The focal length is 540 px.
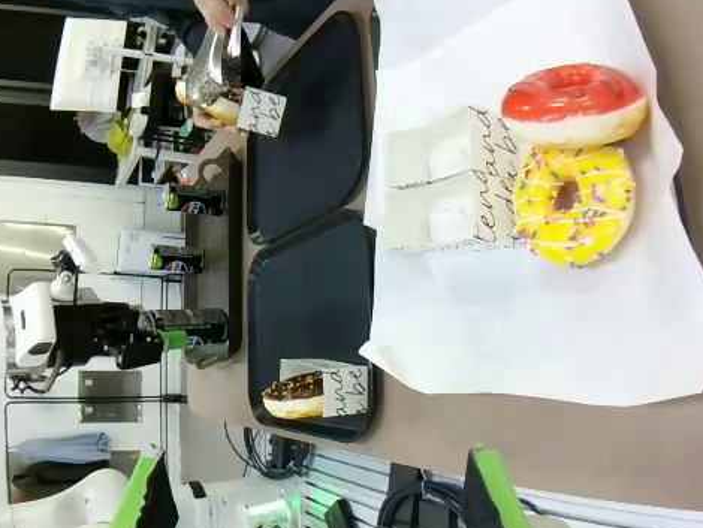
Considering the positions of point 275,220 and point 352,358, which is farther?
point 275,220

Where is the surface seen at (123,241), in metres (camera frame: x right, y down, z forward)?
(-2.028, -0.225, 4.540)

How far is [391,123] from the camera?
1.732 ft

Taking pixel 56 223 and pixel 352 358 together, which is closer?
pixel 352 358

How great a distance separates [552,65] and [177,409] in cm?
489.0

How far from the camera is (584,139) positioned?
0.30 meters

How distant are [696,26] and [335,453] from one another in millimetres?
812

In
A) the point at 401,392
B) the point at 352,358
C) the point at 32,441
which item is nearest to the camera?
the point at 401,392

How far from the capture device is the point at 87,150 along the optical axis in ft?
14.69

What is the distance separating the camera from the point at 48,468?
384.9cm

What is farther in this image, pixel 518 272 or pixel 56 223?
pixel 56 223

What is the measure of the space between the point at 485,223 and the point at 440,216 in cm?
5.7

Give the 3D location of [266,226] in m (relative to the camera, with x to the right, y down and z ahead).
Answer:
(-0.131, -0.059, 0.837)

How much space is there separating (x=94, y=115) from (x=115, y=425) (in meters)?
2.92

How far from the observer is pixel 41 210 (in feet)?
13.83

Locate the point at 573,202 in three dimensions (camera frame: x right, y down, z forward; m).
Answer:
(0.147, -0.042, 0.337)

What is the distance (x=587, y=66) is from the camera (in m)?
0.31

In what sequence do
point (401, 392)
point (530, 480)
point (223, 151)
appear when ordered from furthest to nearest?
point (223, 151) → point (401, 392) → point (530, 480)

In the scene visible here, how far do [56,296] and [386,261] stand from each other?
1.132ft

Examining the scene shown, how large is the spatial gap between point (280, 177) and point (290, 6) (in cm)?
26.7

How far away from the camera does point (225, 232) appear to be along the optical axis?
999 millimetres

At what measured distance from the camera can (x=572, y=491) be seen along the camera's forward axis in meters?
0.35

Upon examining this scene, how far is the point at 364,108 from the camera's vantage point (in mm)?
627
